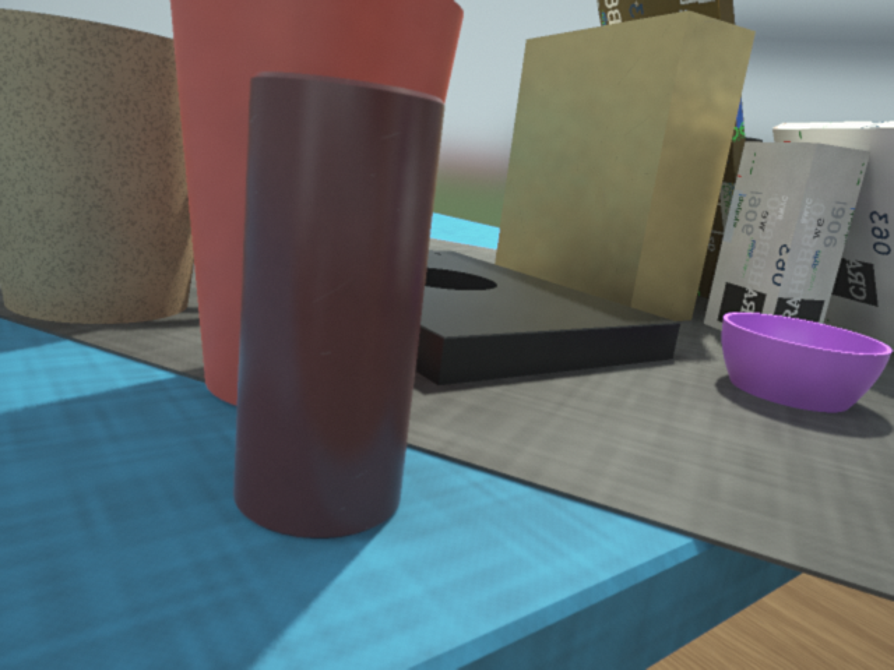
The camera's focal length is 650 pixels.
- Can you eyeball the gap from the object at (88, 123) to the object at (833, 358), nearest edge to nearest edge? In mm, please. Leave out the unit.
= 174
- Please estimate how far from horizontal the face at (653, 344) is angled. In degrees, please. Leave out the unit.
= 90
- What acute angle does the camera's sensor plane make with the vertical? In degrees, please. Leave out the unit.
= 15
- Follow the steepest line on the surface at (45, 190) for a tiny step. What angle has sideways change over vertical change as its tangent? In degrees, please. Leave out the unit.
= 4
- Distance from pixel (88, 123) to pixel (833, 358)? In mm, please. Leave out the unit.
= 254
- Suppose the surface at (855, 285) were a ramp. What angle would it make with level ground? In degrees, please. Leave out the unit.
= 62
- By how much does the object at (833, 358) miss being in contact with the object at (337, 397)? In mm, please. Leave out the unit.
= 150
